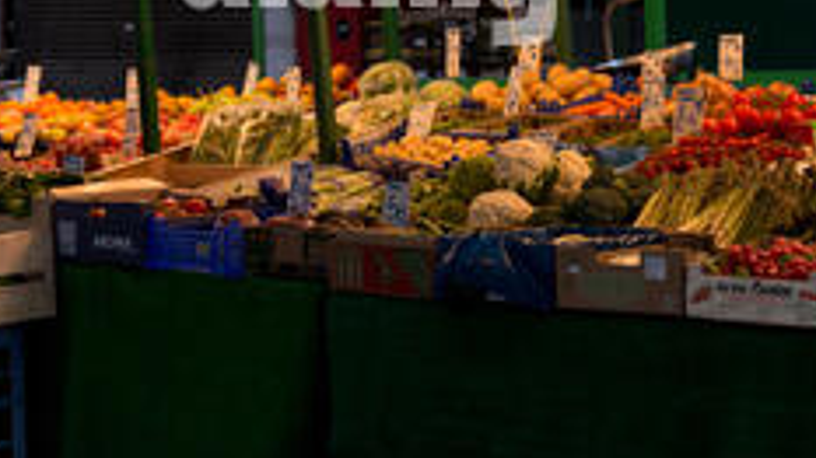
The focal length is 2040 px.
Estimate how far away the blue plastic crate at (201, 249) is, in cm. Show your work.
Edges: (145, 245), (246, 250)
Real size ≈ 36.1 cm
Size in pixels = √((246 - 145)² + (250 - 245)²) = 101 px
Distance from the camera = focal length × real size / size in pixels = 2040 × 36.1 / 101 = 729.1 cm
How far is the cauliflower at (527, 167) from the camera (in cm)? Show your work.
Edges: (493, 161), (555, 161)
Real size ≈ 22.4 cm
Size in pixels = 555 - 493 = 62 px
Distance from the camera = focal length × real size / size in pixels = 2040 × 22.4 / 62 = 737.0 cm
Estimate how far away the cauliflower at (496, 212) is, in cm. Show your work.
Edges: (467, 212), (534, 209)
Real size ≈ 22.8 cm
Size in pixels = √((534 - 467)² + (212 - 209)²) = 67 px
Distance from the camera = focal length × real size / size in pixels = 2040 × 22.8 / 67 = 694.2 cm
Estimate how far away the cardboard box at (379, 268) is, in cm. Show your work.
Edges: (324, 260), (434, 267)
Real size ≈ 36.1 cm
Size in pixels = √((434 - 324)² + (267 - 260)²) = 110 px
Distance from the camera = focal length × real size / size in pixels = 2040 × 36.1 / 110 = 669.5 cm
